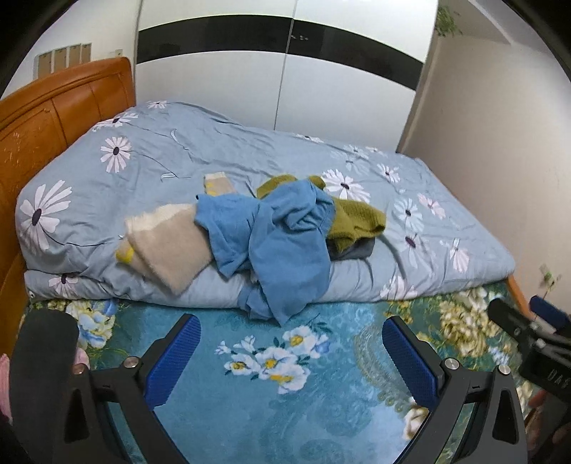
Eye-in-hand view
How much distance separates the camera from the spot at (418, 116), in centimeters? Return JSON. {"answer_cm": 244}
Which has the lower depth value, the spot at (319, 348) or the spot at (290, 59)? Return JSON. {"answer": "spot at (319, 348)"}
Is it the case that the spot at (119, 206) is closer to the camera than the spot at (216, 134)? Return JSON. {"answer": true}
